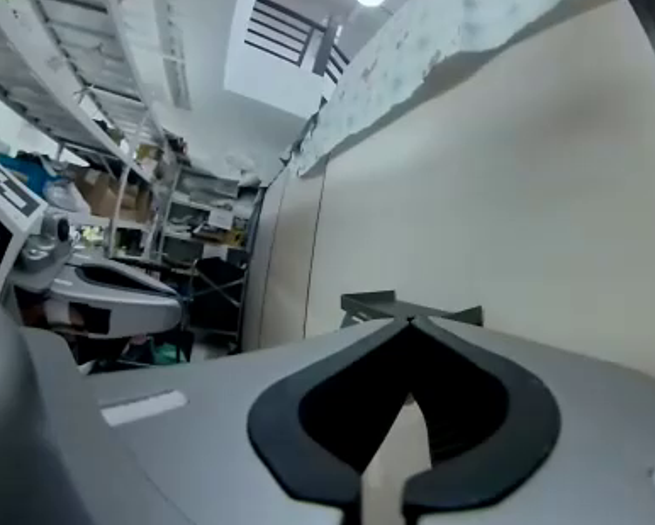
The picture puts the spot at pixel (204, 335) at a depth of 2.4 meters.
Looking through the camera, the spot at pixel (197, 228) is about 3.4 meters away.
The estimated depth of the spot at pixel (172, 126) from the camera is 3.2 meters.
